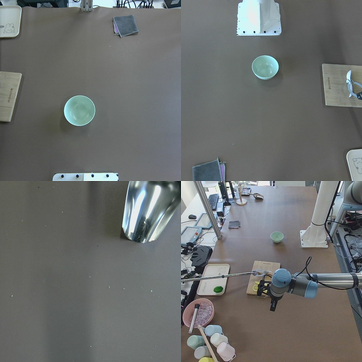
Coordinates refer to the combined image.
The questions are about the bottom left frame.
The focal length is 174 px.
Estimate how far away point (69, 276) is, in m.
0.347
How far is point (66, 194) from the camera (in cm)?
34.4
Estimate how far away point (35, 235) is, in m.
0.350
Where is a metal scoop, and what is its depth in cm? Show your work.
Pixel: (153, 207)
Endpoints: (124, 205), (173, 213)
Size in pixels = sqrt((173 - 124)**2 + (213 - 205)**2) = 50 px
Actual size ~ 8.8 cm
Distance = focal length * actual size / size in pixels = 174 * 8.8 / 50 = 30.6 cm
